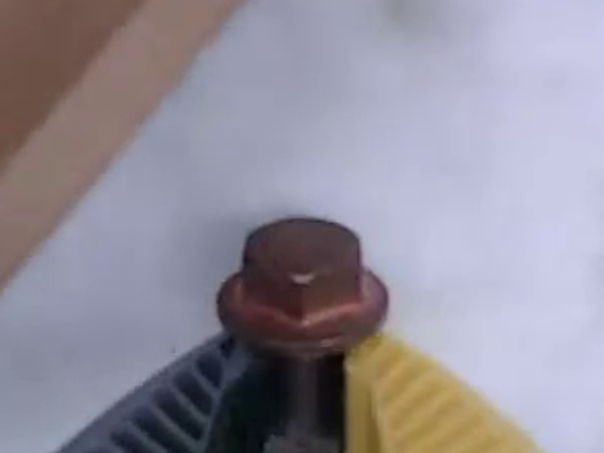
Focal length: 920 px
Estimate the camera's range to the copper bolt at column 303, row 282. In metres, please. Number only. 0.106
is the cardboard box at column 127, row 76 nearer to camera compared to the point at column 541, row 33 yes
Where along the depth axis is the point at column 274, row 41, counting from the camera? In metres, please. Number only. 0.113
